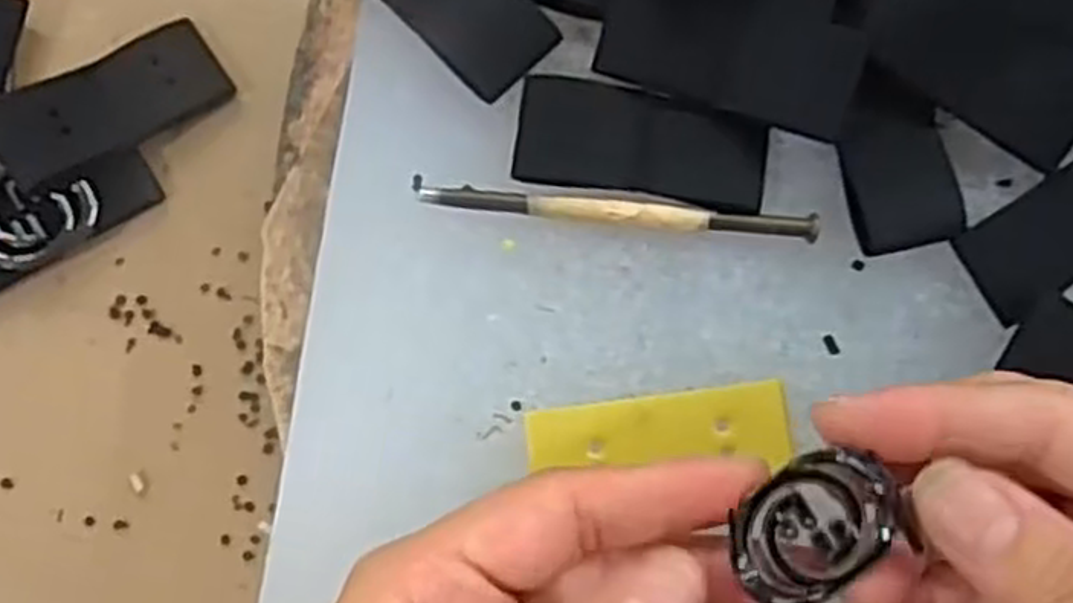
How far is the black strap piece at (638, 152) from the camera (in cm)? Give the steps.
Edges: (518, 125), (766, 162)
Physical size parallel to the image plane ~ 6.1 cm
Size in the image = sqrt((766 - 518)**2 + (162 - 125)**2) = 251 px
Focal length ~ 1100 px
Depth = focal length * physical size / size in the image = 1100 * 6.1 / 251 = 26.7 cm
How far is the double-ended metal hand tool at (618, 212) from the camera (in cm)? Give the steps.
Edges: (415, 191), (819, 232)
Physical size parallel to the image plane ~ 9.7 cm
Size in the image = sqrt((819 - 415)**2 + (232 - 191)**2) = 406 px
Depth = focal length * physical size / size in the image = 1100 * 9.7 / 406 = 26.3 cm
